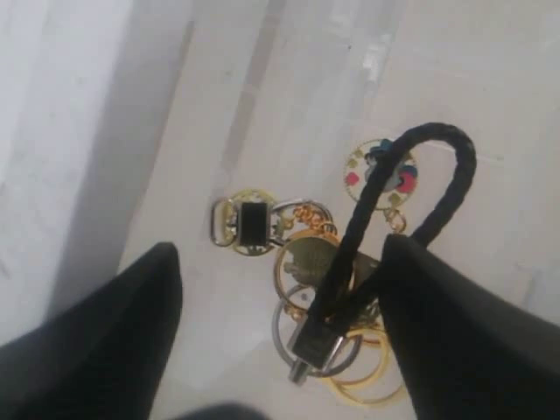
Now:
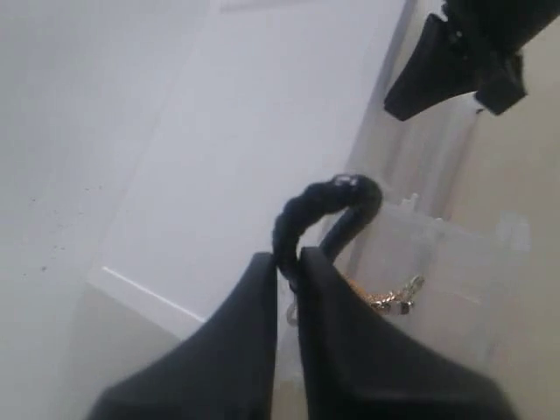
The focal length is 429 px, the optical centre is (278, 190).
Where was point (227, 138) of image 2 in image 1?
out of view
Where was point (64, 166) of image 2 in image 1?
out of view
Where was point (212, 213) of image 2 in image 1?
out of view
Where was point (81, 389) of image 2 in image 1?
out of view
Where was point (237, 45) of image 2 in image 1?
out of view
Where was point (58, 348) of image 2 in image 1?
out of view
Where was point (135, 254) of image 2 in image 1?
out of view
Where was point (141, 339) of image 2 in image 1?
out of view
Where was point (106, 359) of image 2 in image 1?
out of view
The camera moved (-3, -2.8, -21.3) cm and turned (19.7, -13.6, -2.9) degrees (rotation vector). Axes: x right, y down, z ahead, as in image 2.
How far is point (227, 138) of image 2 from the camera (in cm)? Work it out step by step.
In image 1: out of view, so can't triangulate
Depth by eye ≈ 40.9 cm
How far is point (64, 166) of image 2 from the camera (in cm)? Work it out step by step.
In image 1: out of view, so can't triangulate
Depth by eye ≈ 40.6 cm
